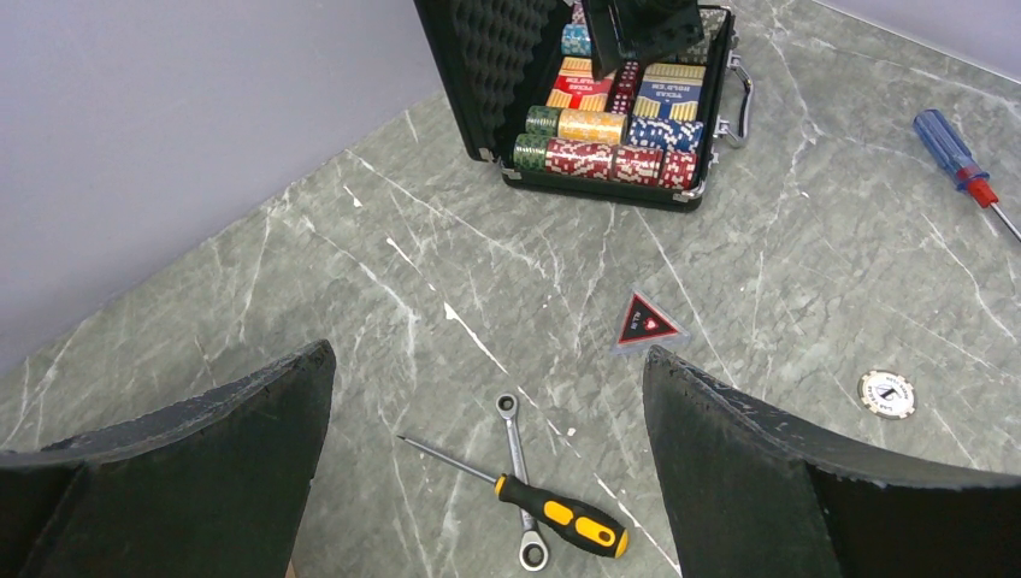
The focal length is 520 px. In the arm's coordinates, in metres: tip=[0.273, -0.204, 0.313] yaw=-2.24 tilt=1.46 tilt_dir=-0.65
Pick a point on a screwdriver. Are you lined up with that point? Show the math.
Screwdriver: pixel (583, 524)
Spot straight below the gripper: (558, 519)
Gap right in the picture ≈ 0.018 m
Gap up in the picture ≈ -0.005 m
Picture right, in the arm's axes = (cos(yaw), sin(yaw)) = (cos(-2.24), sin(-2.24)) = (-0.620, -0.784)
Picture up, in the arm's axes = (-sin(yaw), cos(yaw)) = (0.784, -0.620)
Move = gap right · picture right + gap up · picture up = 0.018 · (-0.620, -0.784) + (-0.005) · (0.784, -0.620) = (-0.015, -0.011) m
New position = tip + move = (0.273, -0.204) + (-0.015, -0.011) = (0.258, -0.215) m
Length of the move = √((-0.015)² + (-0.011)²) = 0.019 m
Lined up (within 0.02 m)? 0.019 < 0.02, so yes
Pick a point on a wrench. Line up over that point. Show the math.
Wrench: pixel (533, 554)
Spot straight below the gripper: (558, 519)
Gap right in the picture ≈ -0.021 m
Gap up in the picture ≈ -0.020 m
Picture right, in the arm's axes = (cos(yaw), sin(yaw)) = (cos(-2.24), sin(-2.24)) = (-0.620, -0.784)
Picture up, in the arm's axes = (-sin(yaw), cos(yaw)) = (0.784, -0.620)
Move = gap right · picture right + gap up · picture up = -0.021 · (-0.620, -0.784) + (-0.020) · (0.784, -0.620) = (-0.003, 0.029) m
New position = tip + move = (0.273, -0.204) + (-0.003, 0.029) = (0.270, -0.175) m
Length of the move = √((-0.003)² + 0.029²) = 0.029 m
Lined up before moving (within 0.02 m)? 0.029 ≥ 0.02, so no
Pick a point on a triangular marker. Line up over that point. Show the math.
Triangular marker: pixel (647, 328)
Spot straight below the gripper: (558, 519)
Gap right in the picture ≈ 0.084 m
Gap up in the picture ≈ 0.160 m
Picture right, in the arm's axes = (cos(yaw), sin(yaw)) = (cos(-2.24), sin(-2.24)) = (-0.620, -0.784)
Picture up, in the arm's axes = (-sin(yaw), cos(yaw)) = (0.784, -0.620)
Move = gap right · picture right + gap up · picture up = 0.084 · (-0.620, -0.784) + 0.160 · (0.784, -0.620) = (0.073, -0.165) m
New position = tip + move = (0.273, -0.204) + (0.073, -0.165) = (0.346, -0.369) m
Length of the move = √(0.073² + (-0.165)²) = 0.180 m
Lined up before moving (within 0.02 m)? 0.180 ≥ 0.02, so no
